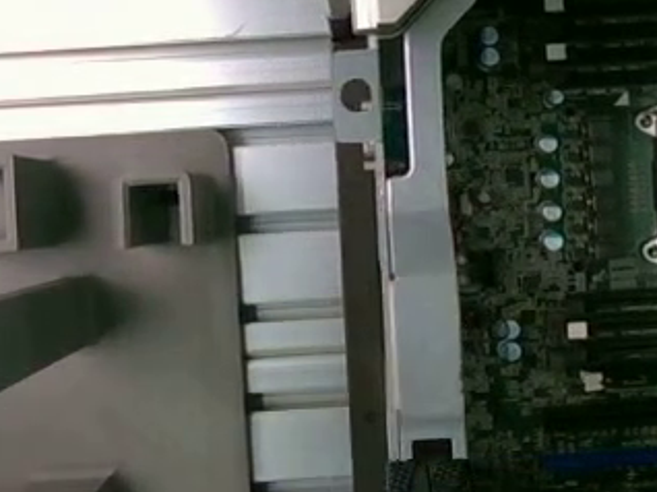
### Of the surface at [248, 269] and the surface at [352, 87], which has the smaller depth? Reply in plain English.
Should be the surface at [352, 87].

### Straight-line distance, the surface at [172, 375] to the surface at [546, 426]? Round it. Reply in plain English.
Estimated: 16 cm.

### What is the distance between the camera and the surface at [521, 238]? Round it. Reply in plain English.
Estimated at 35 cm.

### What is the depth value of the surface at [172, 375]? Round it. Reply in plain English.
Somewhere near 37 cm.

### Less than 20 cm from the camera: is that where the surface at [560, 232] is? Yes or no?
no

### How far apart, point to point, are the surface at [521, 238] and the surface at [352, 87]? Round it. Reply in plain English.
Roughly 16 cm in a straight line.

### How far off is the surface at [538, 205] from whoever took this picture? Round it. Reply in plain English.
Maybe 34 cm.

